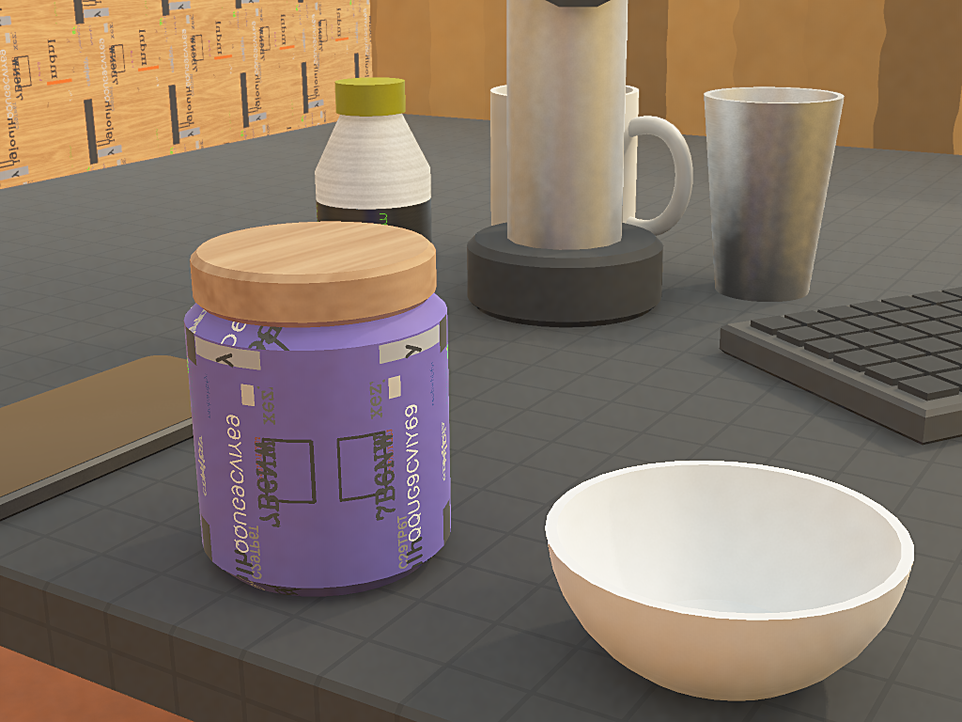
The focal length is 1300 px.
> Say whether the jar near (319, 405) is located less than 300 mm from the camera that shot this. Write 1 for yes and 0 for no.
0
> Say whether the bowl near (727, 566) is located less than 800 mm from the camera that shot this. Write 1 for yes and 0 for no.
1
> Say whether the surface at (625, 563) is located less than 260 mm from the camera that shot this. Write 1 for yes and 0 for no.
0
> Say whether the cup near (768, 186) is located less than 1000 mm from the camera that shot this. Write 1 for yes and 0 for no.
1
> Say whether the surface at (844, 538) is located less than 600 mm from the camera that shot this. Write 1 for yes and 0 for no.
1
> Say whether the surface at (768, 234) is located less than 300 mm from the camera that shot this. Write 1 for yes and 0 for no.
0
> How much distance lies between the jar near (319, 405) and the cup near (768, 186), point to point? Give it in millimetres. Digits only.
368
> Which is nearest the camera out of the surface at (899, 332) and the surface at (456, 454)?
surface at (456, 454)
